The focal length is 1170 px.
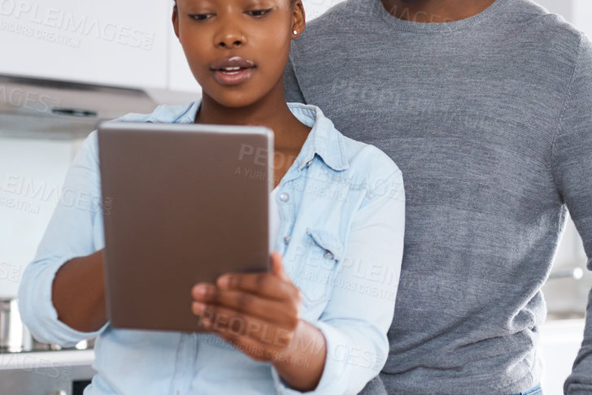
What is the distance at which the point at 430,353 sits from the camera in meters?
1.59

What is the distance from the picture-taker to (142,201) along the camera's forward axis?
106 centimetres

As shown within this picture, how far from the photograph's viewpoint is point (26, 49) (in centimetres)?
328

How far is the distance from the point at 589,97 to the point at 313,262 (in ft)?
1.69

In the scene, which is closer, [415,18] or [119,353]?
[119,353]

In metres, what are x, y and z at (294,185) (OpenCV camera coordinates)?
(0.00, -0.01, 1.35)

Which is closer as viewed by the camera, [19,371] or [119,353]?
[119,353]

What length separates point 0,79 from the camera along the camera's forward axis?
10.7 ft

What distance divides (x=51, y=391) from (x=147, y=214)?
2.11 m

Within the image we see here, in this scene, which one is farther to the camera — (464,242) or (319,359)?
(464,242)

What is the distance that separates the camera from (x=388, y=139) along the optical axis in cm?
166

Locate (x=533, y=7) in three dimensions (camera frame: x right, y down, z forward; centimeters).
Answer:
(35, -28, 170)

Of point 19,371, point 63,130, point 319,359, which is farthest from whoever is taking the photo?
point 63,130

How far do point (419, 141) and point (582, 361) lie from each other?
390 mm

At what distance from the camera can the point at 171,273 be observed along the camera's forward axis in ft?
3.59

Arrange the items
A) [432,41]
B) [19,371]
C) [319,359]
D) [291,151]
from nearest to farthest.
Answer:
[319,359] < [291,151] < [432,41] < [19,371]

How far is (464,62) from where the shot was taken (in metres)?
1.66

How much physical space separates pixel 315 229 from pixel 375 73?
46cm

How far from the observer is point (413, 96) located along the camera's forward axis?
1.67m

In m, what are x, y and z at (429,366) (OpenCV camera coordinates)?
(0.18, 0.23, 1.60)

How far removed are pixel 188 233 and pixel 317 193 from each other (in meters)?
0.30

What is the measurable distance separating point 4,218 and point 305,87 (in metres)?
2.22

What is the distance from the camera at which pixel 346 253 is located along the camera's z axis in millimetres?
1313
